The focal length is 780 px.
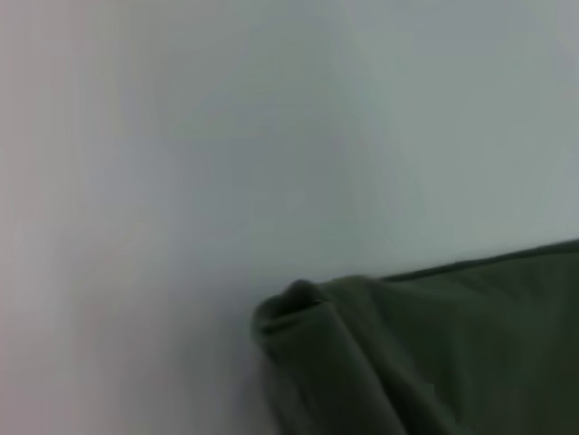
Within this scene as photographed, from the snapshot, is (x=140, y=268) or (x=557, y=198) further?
(x=557, y=198)

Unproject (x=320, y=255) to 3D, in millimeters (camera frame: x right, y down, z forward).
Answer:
(12, 15, 298)

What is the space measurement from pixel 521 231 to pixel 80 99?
0.201m

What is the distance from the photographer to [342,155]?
325mm

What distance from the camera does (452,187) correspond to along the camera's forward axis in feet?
1.137

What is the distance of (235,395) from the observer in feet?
0.849

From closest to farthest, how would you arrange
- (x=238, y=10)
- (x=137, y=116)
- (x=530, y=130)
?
(x=137, y=116) < (x=238, y=10) < (x=530, y=130)

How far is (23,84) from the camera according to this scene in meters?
0.273

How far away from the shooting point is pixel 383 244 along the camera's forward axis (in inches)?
12.35

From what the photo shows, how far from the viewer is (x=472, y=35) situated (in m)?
0.403

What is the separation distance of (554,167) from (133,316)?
23.2 centimetres

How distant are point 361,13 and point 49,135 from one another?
6.65 inches

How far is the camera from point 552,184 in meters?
0.380

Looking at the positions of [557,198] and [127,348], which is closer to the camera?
[127,348]

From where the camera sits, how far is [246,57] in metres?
0.324

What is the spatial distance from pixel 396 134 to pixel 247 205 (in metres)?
0.089

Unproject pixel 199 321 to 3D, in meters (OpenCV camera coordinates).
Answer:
(-0.030, 0.035, 0.263)

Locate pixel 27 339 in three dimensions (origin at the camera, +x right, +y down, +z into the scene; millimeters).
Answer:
(-78, 36, 238)

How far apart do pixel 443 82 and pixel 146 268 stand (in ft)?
0.609

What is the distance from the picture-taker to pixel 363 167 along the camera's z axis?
0.327 meters

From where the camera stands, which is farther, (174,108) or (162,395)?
(174,108)

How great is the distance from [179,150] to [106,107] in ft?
0.098

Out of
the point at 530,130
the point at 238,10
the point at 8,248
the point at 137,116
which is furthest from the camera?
the point at 530,130
